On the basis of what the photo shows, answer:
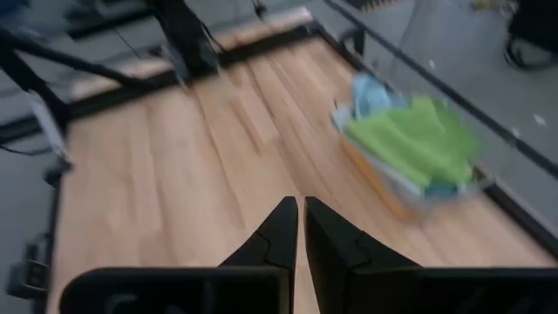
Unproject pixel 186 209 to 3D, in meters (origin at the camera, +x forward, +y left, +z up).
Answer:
(0.526, 0.169, -0.095)

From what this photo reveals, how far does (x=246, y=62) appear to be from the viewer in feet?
2.633

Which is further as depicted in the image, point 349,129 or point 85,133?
point 85,133

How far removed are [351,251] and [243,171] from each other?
50.4 centimetres

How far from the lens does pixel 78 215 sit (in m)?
0.547

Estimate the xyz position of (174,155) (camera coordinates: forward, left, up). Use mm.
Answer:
(614, 222, 7)

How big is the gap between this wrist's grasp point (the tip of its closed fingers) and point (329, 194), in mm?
408

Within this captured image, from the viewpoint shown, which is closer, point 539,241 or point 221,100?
point 539,241

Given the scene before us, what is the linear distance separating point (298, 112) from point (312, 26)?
37.0 cm

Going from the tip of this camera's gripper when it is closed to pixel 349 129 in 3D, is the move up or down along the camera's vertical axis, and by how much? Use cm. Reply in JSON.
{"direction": "up", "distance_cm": 6.5}

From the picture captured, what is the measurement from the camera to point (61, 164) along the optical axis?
63.2cm

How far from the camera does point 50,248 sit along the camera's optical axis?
0.512m

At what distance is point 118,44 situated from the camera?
100.9cm

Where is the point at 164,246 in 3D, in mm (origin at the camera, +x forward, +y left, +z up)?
(485, 194, -151)

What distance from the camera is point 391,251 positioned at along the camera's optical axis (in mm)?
64

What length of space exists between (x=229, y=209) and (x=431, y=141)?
1.160 feet

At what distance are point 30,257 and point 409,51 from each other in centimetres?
257.7

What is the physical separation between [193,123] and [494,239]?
2.025ft

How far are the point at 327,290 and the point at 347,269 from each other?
0.021m

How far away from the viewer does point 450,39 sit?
91.74 inches

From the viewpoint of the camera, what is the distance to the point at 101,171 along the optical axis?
0.613 m

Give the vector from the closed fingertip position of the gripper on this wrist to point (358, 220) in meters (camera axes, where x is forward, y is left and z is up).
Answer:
(0.360, -0.126, -0.083)

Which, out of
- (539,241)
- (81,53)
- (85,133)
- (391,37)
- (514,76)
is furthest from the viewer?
(391,37)

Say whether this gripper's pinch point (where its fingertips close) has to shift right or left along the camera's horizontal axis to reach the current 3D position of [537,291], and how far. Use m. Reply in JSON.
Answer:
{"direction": "right", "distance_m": 0.023}

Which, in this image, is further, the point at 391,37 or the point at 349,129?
the point at 391,37

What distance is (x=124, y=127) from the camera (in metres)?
0.693

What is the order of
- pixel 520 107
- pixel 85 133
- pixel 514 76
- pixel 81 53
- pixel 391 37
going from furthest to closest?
pixel 391 37, pixel 514 76, pixel 520 107, pixel 81 53, pixel 85 133
